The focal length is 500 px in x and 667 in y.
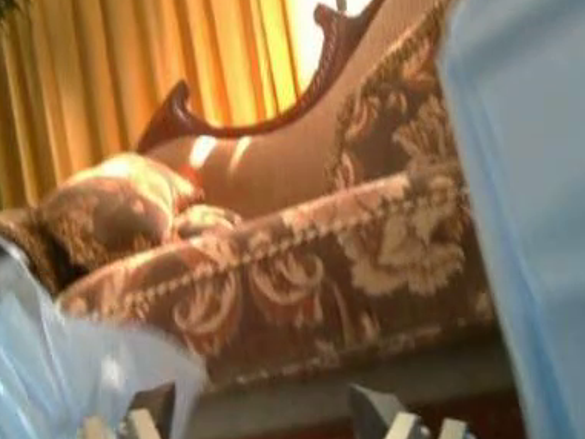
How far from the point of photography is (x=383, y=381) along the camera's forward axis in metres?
0.941

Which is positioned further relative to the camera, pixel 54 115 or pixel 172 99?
pixel 54 115

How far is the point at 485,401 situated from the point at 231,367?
0.457 metres

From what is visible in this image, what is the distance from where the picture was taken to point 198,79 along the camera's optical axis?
243.1 centimetres

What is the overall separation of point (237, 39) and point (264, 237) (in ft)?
5.399

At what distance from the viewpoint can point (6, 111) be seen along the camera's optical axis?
2.502 metres

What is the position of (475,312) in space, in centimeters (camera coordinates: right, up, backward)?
(29.1, -11.4, -84.6)

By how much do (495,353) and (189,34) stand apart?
1.941 m

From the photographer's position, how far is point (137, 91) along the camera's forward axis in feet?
8.207

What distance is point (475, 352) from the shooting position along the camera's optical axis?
3.046 ft

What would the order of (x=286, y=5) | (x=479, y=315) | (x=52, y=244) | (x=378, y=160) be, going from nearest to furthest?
(x=479, y=315), (x=52, y=244), (x=378, y=160), (x=286, y=5)

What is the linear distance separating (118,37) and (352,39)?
1.275 meters

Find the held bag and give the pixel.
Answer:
[40,369]

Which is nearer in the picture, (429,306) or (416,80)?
(429,306)

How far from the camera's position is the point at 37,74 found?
250.1 centimetres

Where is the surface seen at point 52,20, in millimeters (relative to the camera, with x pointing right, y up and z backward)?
(-1250, 780, -2480)

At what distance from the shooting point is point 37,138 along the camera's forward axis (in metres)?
2.553

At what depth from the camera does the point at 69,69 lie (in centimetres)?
249.8
